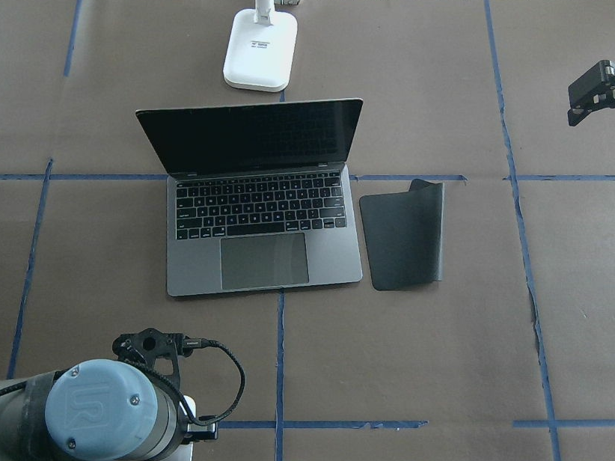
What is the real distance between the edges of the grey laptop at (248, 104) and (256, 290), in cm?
33.6
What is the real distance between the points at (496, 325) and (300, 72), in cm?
56.2
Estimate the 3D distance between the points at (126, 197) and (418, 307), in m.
0.52
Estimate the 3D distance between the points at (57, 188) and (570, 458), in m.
0.90
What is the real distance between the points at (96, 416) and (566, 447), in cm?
66.0
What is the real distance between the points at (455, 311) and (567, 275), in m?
0.19
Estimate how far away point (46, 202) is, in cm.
87.7
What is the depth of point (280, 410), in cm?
76.5
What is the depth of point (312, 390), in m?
0.77
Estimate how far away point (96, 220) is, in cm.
86.5
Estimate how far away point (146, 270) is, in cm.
83.3
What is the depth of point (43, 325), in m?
0.80
